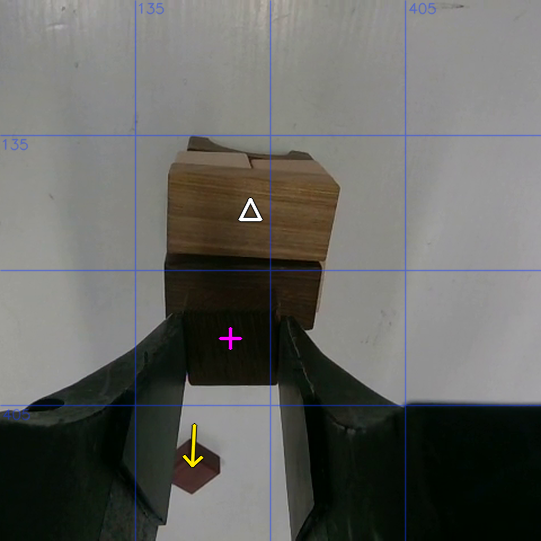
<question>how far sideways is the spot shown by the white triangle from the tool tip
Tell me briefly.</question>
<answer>Approximately 0.2 inches right.</answer>
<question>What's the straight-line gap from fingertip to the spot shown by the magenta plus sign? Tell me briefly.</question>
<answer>0.2 inches from the fingertips.</answer>
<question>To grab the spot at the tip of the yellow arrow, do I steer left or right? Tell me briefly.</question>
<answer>Left!</answer>
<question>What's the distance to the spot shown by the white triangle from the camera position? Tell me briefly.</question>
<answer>6.2 inches from the camera.</answer>
